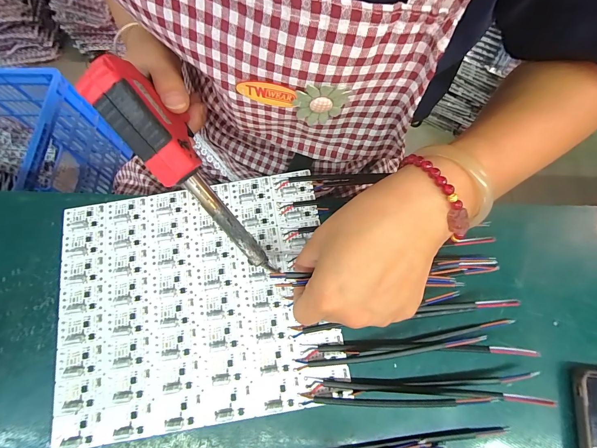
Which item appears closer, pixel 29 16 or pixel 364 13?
pixel 364 13

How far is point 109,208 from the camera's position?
27.8 centimetres

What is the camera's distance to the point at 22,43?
123.1 cm

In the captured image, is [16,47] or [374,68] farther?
[16,47]

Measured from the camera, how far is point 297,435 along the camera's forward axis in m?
0.22

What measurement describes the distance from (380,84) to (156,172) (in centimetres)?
15.8

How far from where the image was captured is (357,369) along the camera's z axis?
234 mm

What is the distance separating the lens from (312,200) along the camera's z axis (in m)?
0.28

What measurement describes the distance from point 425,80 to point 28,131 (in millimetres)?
1222

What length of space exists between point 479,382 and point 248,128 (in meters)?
0.28

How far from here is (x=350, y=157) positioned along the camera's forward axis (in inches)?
10.44

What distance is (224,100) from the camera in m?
0.26

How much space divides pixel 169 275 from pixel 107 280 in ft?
0.18

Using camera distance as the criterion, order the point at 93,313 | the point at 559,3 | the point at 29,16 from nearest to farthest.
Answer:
the point at 559,3 → the point at 93,313 → the point at 29,16

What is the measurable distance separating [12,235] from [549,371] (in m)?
0.49

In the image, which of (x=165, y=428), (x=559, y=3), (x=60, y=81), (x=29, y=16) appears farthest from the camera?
(x=29, y=16)

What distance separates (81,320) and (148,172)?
0.643ft

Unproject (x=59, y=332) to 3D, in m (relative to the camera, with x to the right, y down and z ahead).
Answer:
(-0.206, 0.093, 0.245)

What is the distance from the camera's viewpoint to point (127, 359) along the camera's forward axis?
0.777 ft

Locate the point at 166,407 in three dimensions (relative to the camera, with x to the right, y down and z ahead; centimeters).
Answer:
(-10.6, 14.7, 22.8)

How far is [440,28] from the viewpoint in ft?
0.51

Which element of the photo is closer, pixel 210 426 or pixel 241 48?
pixel 241 48

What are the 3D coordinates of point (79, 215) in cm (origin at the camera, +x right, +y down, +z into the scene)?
(-21.0, -0.8, 27.5)
